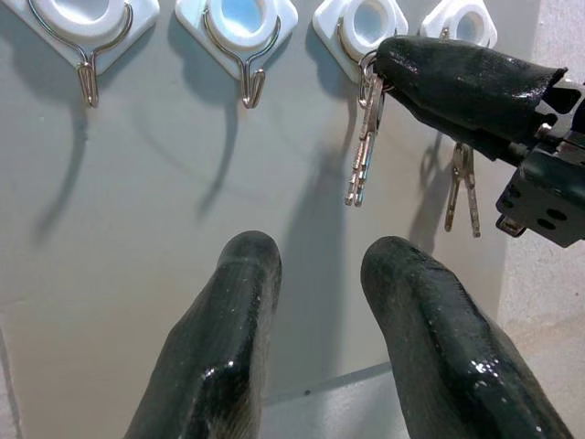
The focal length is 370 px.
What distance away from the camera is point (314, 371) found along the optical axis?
0.690ft

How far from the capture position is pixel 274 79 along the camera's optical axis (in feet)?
0.535

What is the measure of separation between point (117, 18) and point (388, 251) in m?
0.127

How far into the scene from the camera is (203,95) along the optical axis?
154mm

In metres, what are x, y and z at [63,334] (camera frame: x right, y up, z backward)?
(-0.094, -0.047, -0.149)

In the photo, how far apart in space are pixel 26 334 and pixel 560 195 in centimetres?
19.7

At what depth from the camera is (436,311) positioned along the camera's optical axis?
0.212 ft

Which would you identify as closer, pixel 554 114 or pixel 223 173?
pixel 554 114

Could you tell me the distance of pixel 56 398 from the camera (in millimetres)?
153

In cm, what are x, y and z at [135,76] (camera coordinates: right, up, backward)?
(-6.1, 5.3, -14.1)

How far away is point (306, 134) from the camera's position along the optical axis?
175mm

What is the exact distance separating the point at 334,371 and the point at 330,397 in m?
0.015

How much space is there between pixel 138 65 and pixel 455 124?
0.414 feet

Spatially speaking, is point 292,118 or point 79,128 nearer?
point 79,128

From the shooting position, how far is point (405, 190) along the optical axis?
204 mm

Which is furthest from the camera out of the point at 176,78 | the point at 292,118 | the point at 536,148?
the point at 292,118

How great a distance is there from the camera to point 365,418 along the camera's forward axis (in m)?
0.231

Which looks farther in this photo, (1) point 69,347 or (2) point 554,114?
(1) point 69,347

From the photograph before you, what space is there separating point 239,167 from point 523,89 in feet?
0.370

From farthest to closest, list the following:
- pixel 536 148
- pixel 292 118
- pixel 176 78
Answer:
pixel 292 118 > pixel 176 78 > pixel 536 148

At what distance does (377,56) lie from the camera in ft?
0.513

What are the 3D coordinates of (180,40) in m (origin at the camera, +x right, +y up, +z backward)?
(-0.045, 0.069, -0.146)

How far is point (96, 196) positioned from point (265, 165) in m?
0.071
